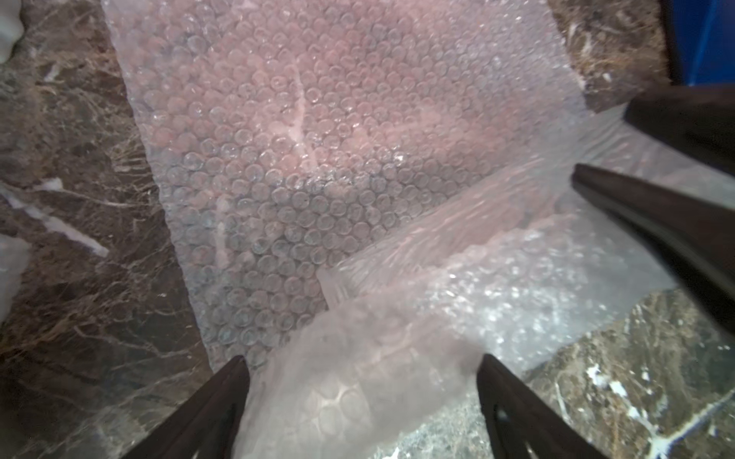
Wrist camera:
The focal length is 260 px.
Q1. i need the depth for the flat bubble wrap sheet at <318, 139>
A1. Roughly 16 centimeters from the viewpoint.

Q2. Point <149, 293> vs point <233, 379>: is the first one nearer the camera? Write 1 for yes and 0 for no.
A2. 0

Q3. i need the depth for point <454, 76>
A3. That's 18 centimeters.

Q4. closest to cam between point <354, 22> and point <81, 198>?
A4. point <81, 198>

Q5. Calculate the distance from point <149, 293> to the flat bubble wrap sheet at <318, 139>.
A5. Around 12 centimeters, point to point.

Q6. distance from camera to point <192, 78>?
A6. I'd estimate 15 centimeters.

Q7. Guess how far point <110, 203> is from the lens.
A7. That's 13 centimeters.

